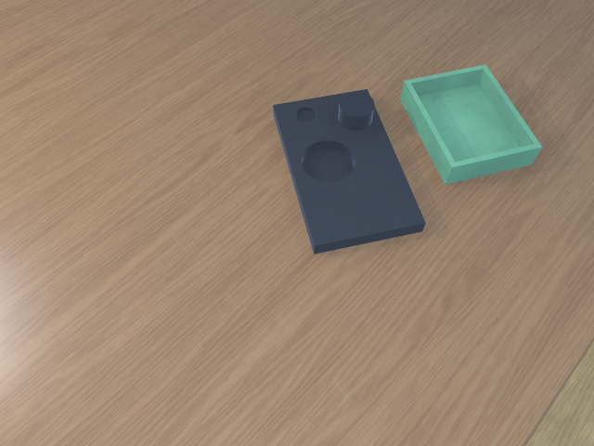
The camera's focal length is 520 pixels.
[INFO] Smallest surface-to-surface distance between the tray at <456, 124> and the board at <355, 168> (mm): 32 millimetres
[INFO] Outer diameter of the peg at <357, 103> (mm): 31 millimetres
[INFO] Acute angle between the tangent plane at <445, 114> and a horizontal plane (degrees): 0 deg
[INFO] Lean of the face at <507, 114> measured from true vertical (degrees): 1 deg
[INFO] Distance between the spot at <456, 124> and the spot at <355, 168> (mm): 115 millimetres
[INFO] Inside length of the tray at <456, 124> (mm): 98 millimetres
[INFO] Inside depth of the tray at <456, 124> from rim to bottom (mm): 19 millimetres
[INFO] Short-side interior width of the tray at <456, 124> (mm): 74 millimetres
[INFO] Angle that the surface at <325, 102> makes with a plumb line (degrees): 90 deg
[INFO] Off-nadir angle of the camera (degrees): 32 deg
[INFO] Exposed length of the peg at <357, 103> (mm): 18 millimetres
